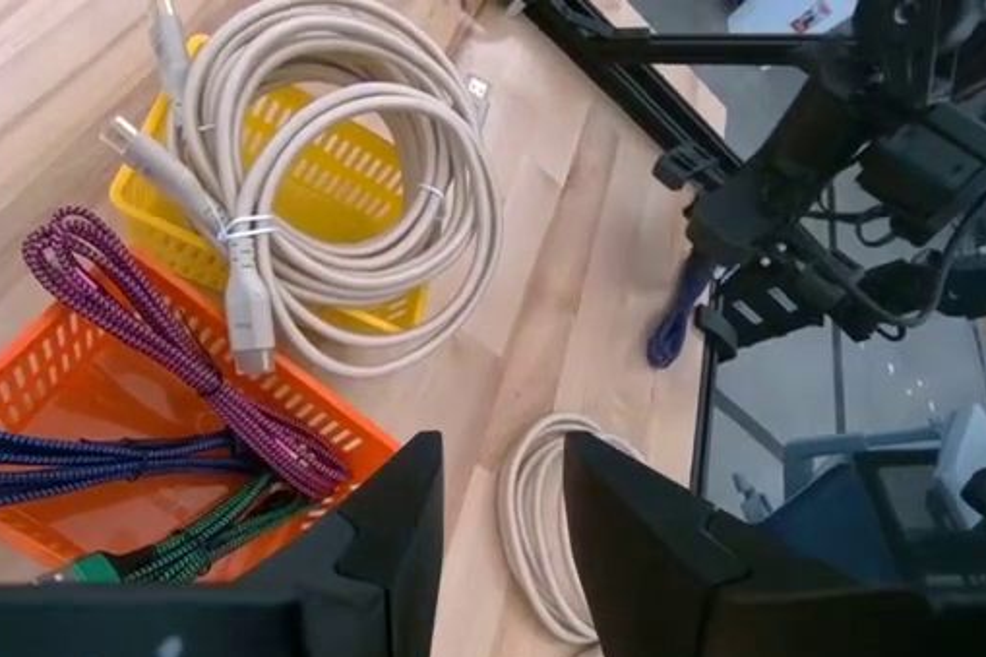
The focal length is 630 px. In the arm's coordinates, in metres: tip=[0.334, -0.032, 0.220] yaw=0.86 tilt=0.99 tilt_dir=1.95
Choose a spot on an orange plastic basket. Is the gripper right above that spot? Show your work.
Orange plastic basket: at (76, 388)
Going straight down, the gripper lands at: (181, 597)
Gap right in the image ≈ -0.063 m
Gap up in the image ≈ 0.082 m
Image right, in the arm's axes = (cos(yaw), sin(yaw)) = (cos(0.86), sin(0.86)) = (0.652, 0.758)
Image up, in the arm's axes = (-sin(yaw), cos(yaw)) = (-0.758, 0.652)
Move = gap right · image right + gap up · image up = -0.063 · (0.652, 0.758) + 0.082 · (-0.758, 0.652) = (-0.103, 0.006) m
Goal = tip + move = (0.334, -0.032) + (-0.103, 0.006) = (0.231, -0.026) m
Length of the move = √((-0.103)² + 0.006²) = 0.103 m
Lined up (within 0.02 m)? 0.103 ≥ 0.02, so no
